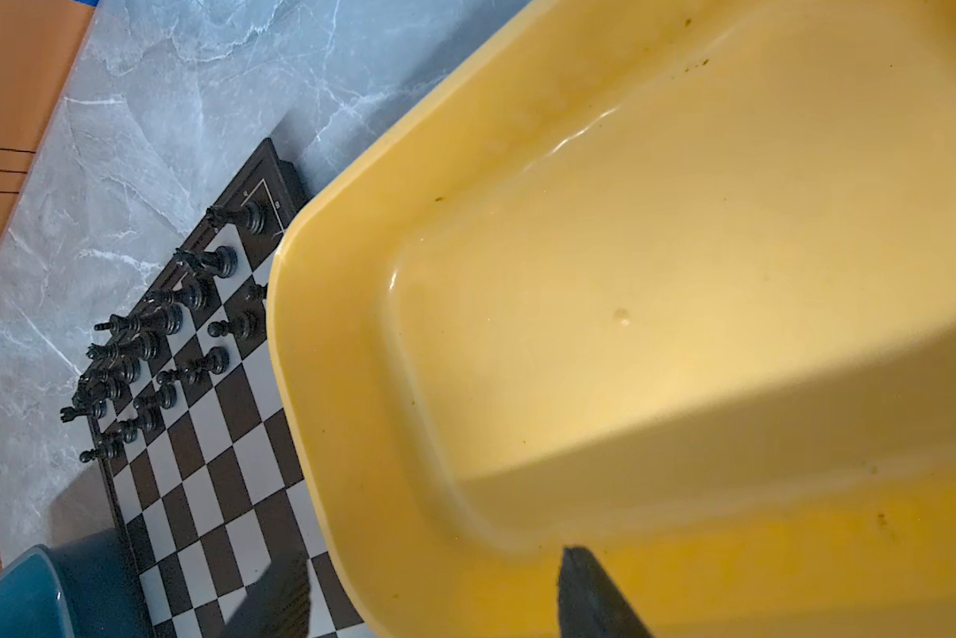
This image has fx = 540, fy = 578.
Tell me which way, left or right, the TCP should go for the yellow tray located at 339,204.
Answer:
left
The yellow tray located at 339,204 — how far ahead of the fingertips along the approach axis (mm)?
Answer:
130 mm
